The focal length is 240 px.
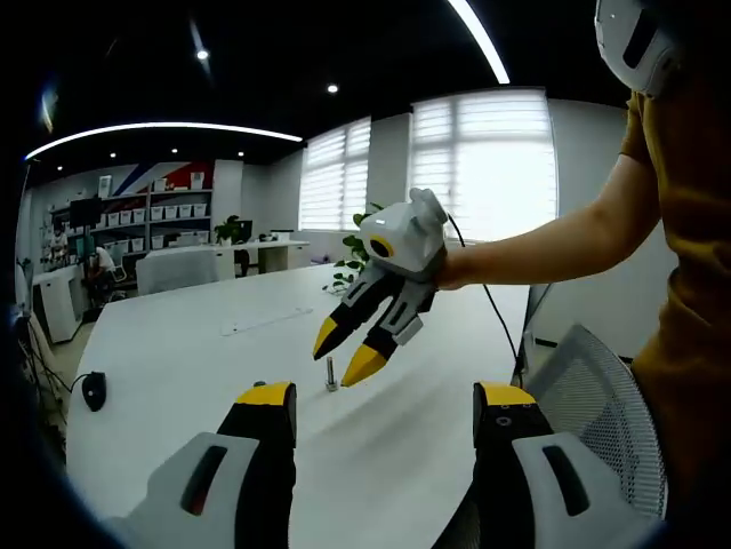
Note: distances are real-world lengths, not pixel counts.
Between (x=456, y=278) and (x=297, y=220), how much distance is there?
433.8 cm

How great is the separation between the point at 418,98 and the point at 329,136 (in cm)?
175.5

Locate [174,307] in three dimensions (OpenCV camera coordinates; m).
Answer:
(-0.695, 0.087, 0.612)

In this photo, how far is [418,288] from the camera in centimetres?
24.1

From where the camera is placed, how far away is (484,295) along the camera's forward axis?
1.009 m

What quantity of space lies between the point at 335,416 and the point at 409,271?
23.0cm

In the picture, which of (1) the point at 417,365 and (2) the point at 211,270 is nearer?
(1) the point at 417,365

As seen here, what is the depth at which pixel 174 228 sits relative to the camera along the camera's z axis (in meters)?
3.274

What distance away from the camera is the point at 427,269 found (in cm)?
23.7

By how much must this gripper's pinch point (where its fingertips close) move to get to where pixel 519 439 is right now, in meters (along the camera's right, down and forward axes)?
(0.043, -0.007, -0.059)

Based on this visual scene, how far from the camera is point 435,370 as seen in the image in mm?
439

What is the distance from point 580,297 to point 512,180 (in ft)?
4.136

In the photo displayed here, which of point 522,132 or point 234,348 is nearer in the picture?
point 234,348

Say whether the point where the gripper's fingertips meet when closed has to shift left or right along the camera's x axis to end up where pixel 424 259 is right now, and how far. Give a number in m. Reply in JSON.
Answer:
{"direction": "right", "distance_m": 0.040}

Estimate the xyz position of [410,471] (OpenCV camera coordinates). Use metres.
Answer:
(0.039, 0.218, 0.213)

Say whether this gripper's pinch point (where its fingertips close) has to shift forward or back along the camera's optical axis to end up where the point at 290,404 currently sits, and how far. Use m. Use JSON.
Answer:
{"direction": "back", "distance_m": 0.024}

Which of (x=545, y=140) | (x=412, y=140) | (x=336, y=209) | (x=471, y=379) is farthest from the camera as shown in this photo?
(x=336, y=209)

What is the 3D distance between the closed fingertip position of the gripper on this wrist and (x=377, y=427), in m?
0.223

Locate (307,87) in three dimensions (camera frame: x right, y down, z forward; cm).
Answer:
(-97.5, -274.8, 250.6)

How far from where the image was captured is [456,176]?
2.278 meters

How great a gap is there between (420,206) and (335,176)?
3.713m

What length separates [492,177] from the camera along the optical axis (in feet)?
6.668

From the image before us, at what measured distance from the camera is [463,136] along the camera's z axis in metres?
2.142

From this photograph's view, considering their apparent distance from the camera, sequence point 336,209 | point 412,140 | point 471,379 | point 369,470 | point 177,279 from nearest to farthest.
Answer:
point 369,470 → point 471,379 → point 177,279 → point 412,140 → point 336,209

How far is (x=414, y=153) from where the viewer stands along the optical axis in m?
2.545

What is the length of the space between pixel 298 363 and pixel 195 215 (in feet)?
15.923
